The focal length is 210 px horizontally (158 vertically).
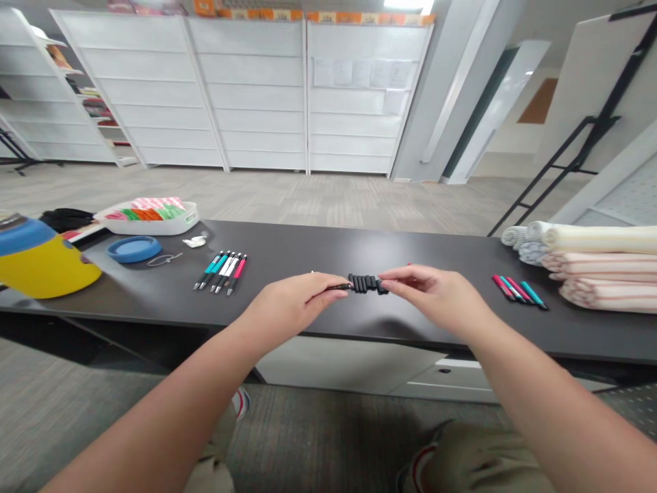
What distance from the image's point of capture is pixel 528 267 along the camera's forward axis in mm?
513

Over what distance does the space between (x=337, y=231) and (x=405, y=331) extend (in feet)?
5.454

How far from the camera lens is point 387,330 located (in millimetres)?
359

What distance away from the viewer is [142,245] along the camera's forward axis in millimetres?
474

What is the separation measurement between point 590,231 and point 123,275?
36.56 inches

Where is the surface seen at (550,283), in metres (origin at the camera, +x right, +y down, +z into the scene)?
(0.482, 0.104, 0.466)

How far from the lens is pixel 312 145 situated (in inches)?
105.84

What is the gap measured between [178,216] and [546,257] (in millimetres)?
857

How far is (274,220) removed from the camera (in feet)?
5.964

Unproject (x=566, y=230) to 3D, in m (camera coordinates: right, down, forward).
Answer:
(0.471, -0.043, 0.422)

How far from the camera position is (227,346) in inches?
8.78

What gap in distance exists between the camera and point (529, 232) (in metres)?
0.512

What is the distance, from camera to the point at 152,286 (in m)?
0.403

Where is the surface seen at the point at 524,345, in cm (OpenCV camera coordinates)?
(19.8, 13.1, 21.8)

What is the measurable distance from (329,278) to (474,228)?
208.3cm

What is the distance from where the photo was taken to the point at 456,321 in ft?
0.796

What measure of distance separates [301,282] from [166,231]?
491 mm
